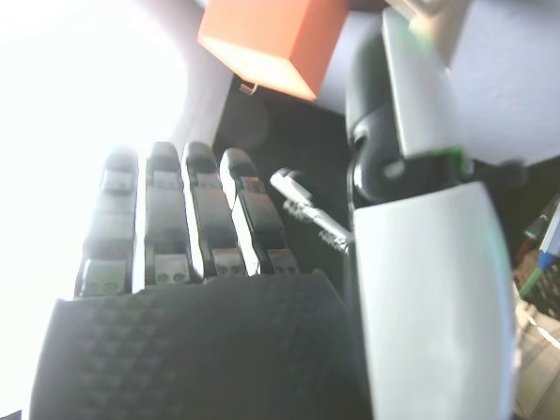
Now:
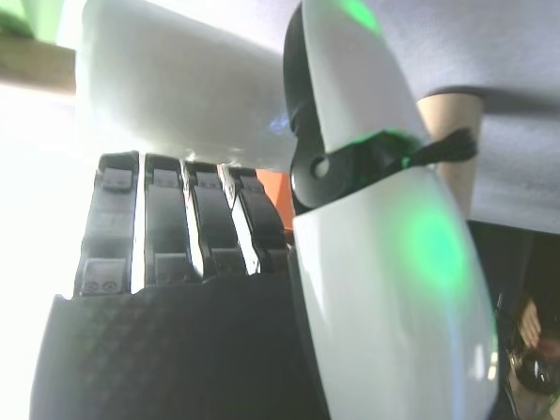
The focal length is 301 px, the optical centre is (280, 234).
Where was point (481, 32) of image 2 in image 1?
out of view
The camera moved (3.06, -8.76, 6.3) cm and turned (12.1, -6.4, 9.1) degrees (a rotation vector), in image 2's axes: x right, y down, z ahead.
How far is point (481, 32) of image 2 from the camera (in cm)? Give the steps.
Match in image 1: out of view, so can't triangulate
Depth ≈ 12.2 cm
